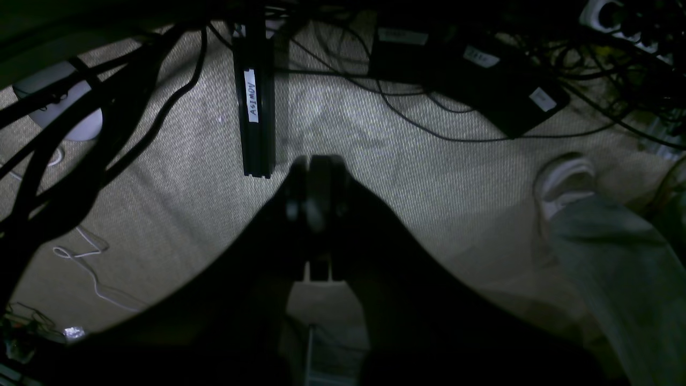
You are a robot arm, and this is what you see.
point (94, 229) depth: 90.5 centimetres
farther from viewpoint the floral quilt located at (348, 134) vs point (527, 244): can't see any floral quilt
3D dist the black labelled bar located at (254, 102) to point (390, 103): 26.4 centimetres
